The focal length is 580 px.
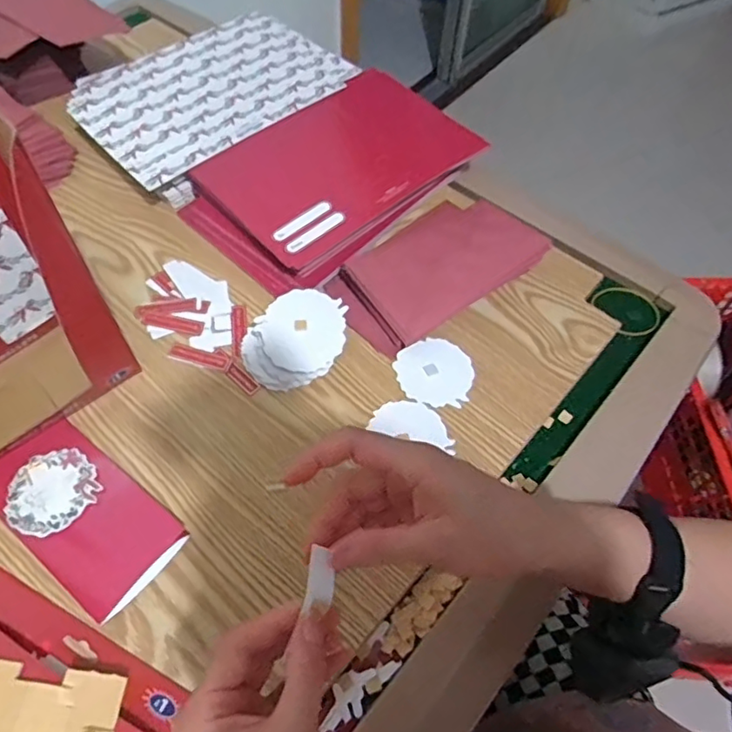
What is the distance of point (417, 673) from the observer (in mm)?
390

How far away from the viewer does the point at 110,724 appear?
1.107 feet

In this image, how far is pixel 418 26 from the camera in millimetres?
2156

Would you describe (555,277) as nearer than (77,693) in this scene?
No

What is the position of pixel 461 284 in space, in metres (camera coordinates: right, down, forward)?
(0.086, -0.073, 0.527)

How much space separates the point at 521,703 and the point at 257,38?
29.99 inches

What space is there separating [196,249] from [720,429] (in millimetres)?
589

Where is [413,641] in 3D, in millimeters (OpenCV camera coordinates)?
(33, 194, 399)

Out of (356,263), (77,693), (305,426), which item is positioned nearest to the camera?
(77,693)

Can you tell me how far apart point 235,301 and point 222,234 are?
8.0 cm

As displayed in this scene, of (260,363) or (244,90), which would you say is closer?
(260,363)

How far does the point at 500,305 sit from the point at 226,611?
13.93 inches

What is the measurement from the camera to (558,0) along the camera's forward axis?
2.043m

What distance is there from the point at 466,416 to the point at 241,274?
0.836 ft

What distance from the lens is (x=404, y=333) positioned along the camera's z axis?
50.7cm

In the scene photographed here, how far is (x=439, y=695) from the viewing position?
0.383 meters

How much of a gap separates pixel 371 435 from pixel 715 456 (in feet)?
1.691

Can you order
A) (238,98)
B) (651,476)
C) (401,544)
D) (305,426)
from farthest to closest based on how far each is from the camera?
1. (651,476)
2. (238,98)
3. (305,426)
4. (401,544)

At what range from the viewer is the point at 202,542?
0.421 m

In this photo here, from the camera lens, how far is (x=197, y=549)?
0.418m

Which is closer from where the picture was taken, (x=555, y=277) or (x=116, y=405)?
(x=116, y=405)

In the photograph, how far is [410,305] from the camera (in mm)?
511

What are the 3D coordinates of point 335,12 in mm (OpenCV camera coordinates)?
(-64, -720, 1206)
